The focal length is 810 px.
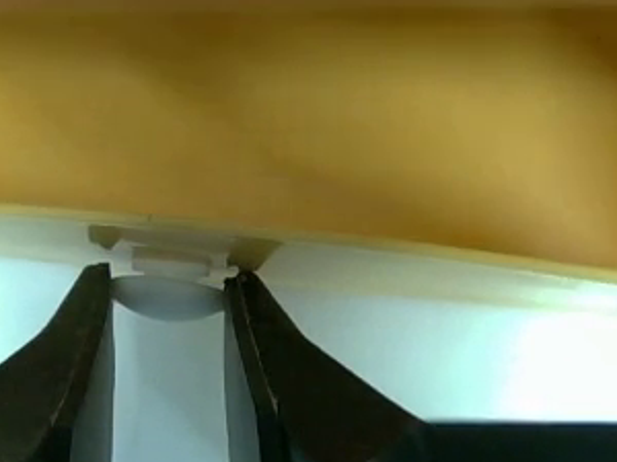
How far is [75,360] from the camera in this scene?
0.324 feet

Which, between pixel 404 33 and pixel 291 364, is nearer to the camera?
pixel 291 364

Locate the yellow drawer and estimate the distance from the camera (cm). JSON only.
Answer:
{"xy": [297, 111], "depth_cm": 18.1}

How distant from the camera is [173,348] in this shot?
0.18 metres

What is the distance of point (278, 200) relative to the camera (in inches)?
7.04

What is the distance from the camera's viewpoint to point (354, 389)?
0.10m

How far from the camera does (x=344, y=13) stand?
183mm

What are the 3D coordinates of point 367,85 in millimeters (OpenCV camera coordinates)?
(13, -32, 180)

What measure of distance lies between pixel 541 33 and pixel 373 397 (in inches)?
4.44

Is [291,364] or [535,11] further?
[535,11]

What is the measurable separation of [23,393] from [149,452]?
9.6 cm

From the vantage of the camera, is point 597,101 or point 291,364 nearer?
point 291,364

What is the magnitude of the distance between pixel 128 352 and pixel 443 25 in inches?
3.97

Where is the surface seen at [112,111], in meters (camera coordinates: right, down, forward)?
(-0.046, -0.028, 0.187)

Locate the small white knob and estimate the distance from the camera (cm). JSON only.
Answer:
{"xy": [169, 288], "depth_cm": 13.5}

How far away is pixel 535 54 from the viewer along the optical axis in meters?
0.18

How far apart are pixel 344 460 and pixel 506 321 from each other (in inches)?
4.33

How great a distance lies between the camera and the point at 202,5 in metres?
0.19

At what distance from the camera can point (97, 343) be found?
107mm
